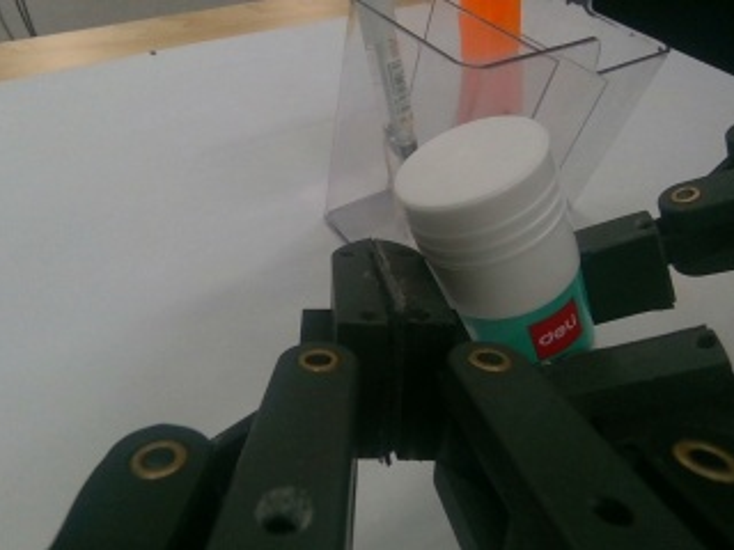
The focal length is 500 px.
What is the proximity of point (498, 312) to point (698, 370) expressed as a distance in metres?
0.029

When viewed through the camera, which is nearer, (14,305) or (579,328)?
(579,328)

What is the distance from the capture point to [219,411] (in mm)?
169

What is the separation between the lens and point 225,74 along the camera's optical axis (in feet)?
1.069

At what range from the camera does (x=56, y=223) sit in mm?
214

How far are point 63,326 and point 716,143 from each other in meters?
0.416

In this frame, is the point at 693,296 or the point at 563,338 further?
the point at 693,296

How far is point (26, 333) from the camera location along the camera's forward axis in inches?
6.93

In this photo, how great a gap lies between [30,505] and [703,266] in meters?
0.192

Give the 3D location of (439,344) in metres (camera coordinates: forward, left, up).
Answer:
(0.074, -0.010, -0.010)

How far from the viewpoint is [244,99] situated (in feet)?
1.011

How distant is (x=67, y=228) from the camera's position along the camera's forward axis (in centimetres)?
21.4

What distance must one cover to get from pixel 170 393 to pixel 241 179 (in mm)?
125

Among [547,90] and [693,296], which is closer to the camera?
[547,90]

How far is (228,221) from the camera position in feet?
0.768

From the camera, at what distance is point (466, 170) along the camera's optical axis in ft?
0.274

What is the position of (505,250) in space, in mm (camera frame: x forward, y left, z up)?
(82, -22, 4)

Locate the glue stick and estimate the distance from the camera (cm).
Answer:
[505,234], 8.0 cm
